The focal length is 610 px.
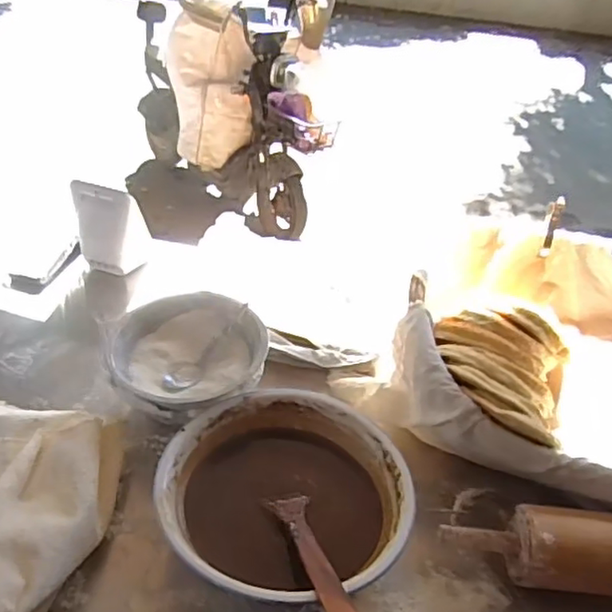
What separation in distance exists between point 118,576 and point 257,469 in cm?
19.5

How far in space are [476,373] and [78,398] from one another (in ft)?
1.579

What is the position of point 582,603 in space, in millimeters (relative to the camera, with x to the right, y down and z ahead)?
(279, 303, 613)

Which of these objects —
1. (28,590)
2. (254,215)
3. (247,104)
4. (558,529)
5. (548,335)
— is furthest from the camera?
(254,215)

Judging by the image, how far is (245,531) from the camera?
626 mm

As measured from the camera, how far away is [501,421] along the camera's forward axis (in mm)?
638

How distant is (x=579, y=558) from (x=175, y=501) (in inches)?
15.28

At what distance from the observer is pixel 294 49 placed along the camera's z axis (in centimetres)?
248.6

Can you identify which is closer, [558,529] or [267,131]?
[558,529]

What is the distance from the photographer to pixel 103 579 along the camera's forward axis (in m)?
0.572

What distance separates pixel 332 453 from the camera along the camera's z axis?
2.311ft

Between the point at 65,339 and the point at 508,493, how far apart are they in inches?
23.97

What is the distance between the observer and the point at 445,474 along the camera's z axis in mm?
711

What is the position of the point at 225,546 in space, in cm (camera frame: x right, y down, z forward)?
(-8.4, 25.0, 60.5)

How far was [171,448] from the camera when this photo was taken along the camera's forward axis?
0.613 m

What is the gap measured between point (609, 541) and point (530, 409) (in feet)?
0.471

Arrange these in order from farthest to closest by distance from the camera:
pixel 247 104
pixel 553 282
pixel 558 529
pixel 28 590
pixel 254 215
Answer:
1. pixel 254 215
2. pixel 247 104
3. pixel 553 282
4. pixel 558 529
5. pixel 28 590

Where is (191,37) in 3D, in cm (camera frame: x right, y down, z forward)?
(-46.0, -104.0, 250.2)

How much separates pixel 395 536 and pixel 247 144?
2.237 m

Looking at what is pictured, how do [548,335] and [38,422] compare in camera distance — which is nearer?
[38,422]

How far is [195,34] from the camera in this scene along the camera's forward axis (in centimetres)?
248.1

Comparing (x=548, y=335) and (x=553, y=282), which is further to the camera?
(x=553, y=282)

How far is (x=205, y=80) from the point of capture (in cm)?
255.2
